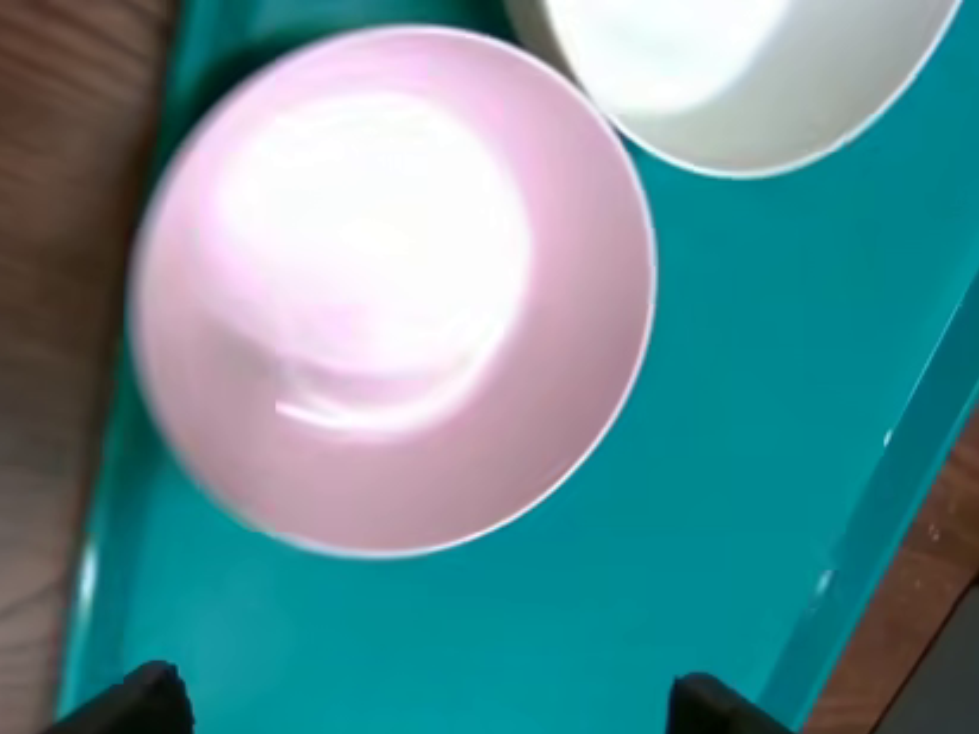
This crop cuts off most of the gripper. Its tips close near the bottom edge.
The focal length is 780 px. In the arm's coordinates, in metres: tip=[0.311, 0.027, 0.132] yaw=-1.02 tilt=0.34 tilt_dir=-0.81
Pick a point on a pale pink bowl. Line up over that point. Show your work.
Pale pink bowl: pixel (393, 262)
Where the gripper would land: (274, 387)
Error right in the image ≈ 0.033 m
Error up in the image ≈ 0.031 m
Image right, in the arm's axes = (cos(yaw), sin(yaw)) = (cos(-1.02), sin(-1.02)) = (0.523, -0.852)
Image up, in the arm's axes = (-sin(yaw), cos(yaw)) = (0.852, 0.523)
Move = error right · image right + error up · image up = 0.033 · (0.523, -0.852) + 0.031 · (0.852, 0.523) = (0.044, -0.012) m
New position = tip + move = (0.311, 0.027) + (0.044, -0.012) = (0.355, 0.015) m
Distance to move = √(0.044² + (-0.012)²) = 0.046 m
Lined up before the move (within 0.02 m)? 0.046 ≥ 0.02, so no
